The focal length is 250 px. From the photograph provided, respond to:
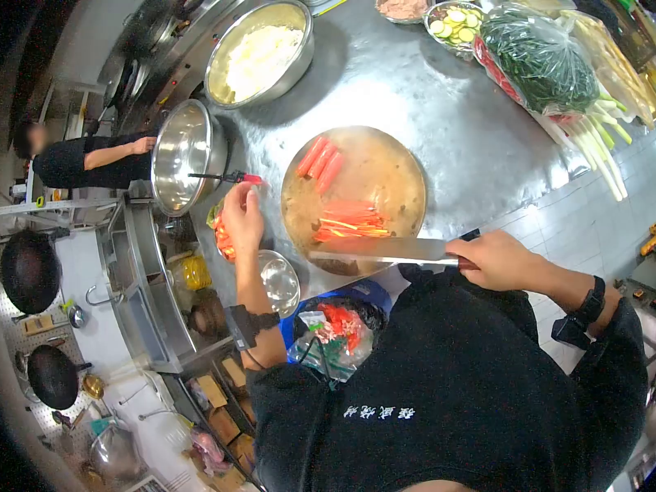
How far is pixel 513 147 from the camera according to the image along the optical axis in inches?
16.09

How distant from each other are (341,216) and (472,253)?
309mm

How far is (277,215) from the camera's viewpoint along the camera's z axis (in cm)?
67.3

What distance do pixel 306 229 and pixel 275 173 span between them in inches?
7.53

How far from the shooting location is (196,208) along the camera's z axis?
0.781 meters

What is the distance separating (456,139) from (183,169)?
86.5cm

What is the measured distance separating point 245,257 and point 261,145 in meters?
0.415

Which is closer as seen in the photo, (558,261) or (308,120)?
(308,120)

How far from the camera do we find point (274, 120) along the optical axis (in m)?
0.634

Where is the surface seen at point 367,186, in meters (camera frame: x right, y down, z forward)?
(0.083, -0.126, 0.522)

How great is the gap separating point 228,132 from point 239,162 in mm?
123

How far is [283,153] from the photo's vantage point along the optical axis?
64.0 centimetres

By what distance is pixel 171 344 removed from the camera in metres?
1.137

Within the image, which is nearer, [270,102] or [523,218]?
[270,102]

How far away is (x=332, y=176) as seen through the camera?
0.546m

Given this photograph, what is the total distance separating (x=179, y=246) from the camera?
1.573m

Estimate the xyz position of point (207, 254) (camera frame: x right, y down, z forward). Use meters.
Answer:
(-0.413, 0.030, 0.794)

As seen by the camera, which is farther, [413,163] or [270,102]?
[270,102]

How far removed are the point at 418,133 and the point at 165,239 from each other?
1718 mm

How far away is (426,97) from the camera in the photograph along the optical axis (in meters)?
0.469

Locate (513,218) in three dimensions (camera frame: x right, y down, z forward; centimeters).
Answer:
(91.3, -13.2, 99.4)

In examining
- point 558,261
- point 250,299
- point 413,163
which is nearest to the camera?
point 250,299

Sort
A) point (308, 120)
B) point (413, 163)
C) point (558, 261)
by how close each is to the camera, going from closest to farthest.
point (413, 163) < point (308, 120) < point (558, 261)
